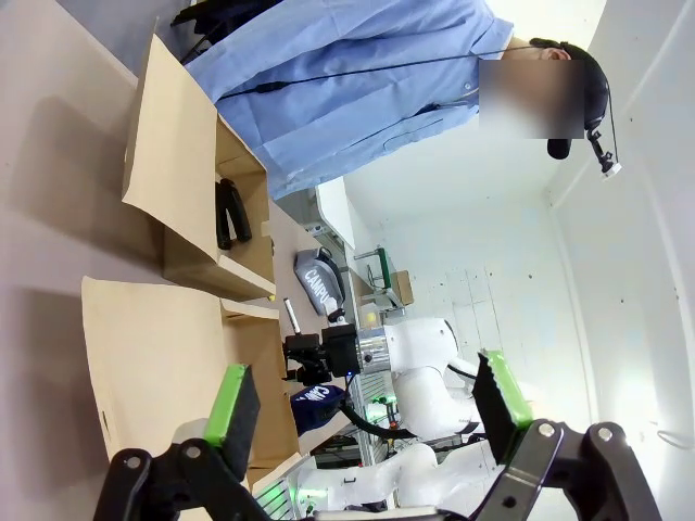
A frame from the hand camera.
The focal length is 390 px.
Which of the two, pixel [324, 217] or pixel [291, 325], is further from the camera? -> pixel [324, 217]
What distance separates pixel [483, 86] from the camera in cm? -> about 77.0 cm
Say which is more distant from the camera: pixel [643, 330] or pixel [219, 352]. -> pixel [643, 330]
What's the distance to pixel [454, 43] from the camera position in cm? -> about 70.0 cm
